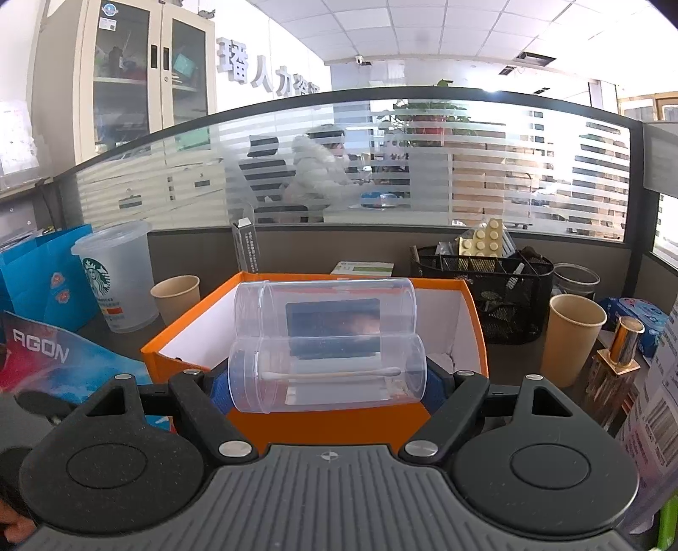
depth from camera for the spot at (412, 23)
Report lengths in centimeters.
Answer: about 257.6 centimeters
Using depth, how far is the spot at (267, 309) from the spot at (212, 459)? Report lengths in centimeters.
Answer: about 6.8 centimeters
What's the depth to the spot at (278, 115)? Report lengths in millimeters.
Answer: about 462 millimeters
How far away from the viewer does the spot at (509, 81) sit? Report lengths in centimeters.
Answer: about 365.1 centimeters
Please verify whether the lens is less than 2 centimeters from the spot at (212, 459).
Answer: no
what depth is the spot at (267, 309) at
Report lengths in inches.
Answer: about 4.6 inches
